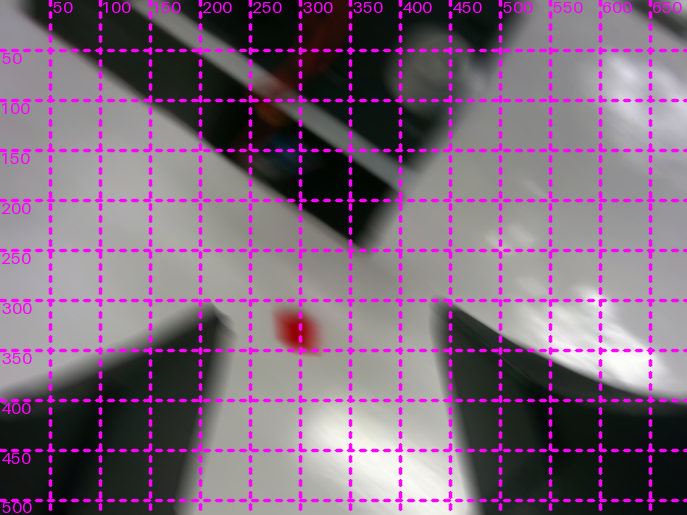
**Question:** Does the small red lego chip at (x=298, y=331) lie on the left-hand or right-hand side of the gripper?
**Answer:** Left, judging by the image.

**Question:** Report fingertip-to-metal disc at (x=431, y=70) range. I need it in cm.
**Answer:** Around 10.0 cm, I'd say.

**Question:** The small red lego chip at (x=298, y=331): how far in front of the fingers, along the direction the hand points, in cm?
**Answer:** Around 2.6 cm to go.

